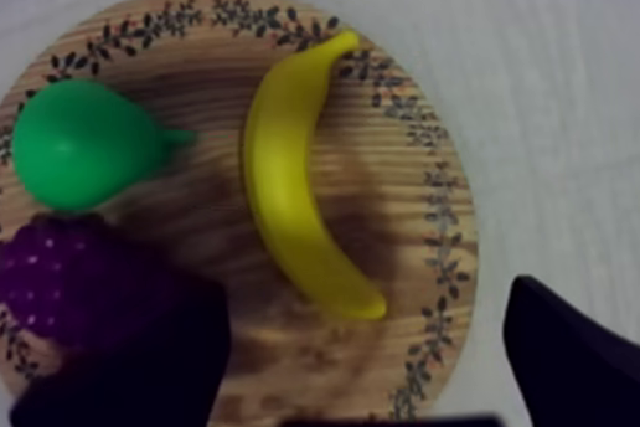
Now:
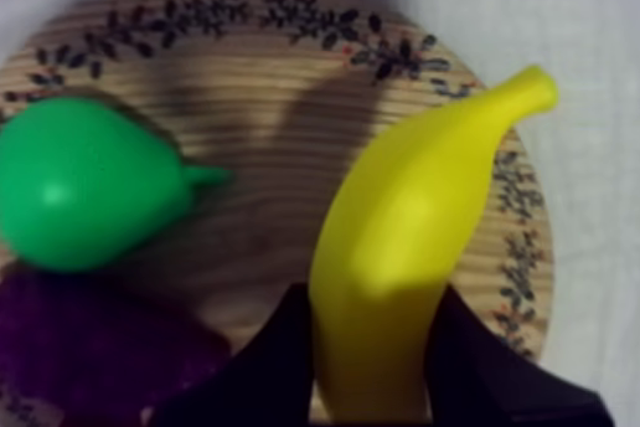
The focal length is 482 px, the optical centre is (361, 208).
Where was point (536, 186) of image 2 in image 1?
[439, 123]
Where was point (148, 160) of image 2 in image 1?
[132, 116]
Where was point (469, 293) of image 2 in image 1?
[398, 220]
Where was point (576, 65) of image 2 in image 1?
[466, 30]
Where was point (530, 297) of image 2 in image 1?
[454, 221]
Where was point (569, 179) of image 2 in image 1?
[476, 121]
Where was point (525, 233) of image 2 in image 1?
[437, 164]
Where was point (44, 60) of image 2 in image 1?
[56, 64]
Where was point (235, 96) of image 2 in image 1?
[195, 78]
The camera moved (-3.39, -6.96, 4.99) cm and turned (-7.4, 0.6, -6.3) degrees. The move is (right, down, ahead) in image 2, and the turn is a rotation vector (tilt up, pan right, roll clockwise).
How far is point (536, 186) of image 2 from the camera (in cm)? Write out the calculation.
Match in image 1: (439, 123)
Lens distortion: too large to triangulate
Depth ≈ 22.9 cm
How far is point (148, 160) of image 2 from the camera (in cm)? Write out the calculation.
Match in image 1: (132, 116)
Lens distortion: too large to triangulate
Depth ≈ 16.0 cm
